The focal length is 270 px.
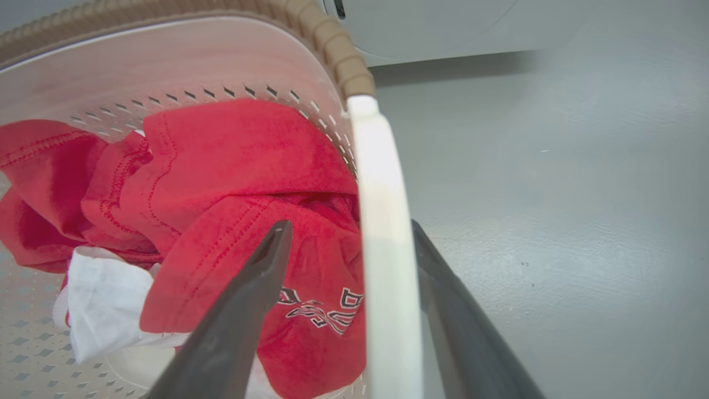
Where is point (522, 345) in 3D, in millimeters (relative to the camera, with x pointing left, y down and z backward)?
(-109, 81, -175)

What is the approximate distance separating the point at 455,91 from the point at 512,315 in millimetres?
166

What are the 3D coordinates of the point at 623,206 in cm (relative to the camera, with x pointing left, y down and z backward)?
(-17.3, -1.0, -17.0)

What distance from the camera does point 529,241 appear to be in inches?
7.13

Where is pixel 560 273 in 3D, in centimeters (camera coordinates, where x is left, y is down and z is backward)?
(-13.3, 3.4, -17.5)

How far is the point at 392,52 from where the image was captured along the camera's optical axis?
212 millimetres

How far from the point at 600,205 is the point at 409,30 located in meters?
0.178

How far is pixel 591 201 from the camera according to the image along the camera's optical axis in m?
0.175

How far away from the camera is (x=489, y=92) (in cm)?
19.9

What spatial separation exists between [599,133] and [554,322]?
13.0 cm

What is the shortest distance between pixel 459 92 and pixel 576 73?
0.260 ft

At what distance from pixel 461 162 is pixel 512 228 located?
0.191 feet

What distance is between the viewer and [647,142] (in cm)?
17.0

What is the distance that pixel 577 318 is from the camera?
17.0 cm

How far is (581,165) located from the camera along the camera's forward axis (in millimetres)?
179

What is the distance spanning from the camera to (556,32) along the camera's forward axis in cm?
18.8

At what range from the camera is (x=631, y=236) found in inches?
6.58

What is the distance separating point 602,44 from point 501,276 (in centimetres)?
17.9
